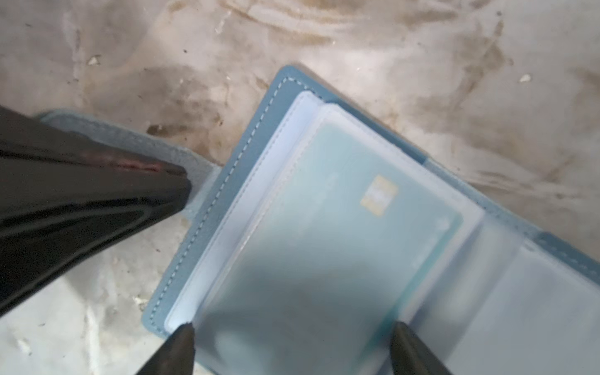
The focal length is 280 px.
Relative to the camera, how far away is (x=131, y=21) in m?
0.099

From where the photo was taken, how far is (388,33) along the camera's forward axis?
0.317 ft

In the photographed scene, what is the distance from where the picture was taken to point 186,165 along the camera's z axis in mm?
100

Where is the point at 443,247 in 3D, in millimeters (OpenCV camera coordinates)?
(46, 18, 93)

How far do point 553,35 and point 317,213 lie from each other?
9.8cm

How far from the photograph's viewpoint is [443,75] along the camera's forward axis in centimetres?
9.7

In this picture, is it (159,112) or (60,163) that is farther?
(159,112)

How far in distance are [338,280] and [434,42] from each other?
0.083 metres

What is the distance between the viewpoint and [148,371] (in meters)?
0.072

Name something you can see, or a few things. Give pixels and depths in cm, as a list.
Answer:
- card holder [249,138]: 9.5 cm
- teal card [365,234]: 9.3 cm

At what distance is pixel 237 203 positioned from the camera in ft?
0.312

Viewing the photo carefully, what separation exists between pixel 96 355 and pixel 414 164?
135 millimetres

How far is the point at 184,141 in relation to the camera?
10.1cm

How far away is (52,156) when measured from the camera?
0.208ft

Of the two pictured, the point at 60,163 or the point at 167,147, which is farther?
the point at 167,147

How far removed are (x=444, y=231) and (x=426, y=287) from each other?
1.8 cm

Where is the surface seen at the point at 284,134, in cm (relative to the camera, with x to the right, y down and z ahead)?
(-0.5, -1.7, 9.4)
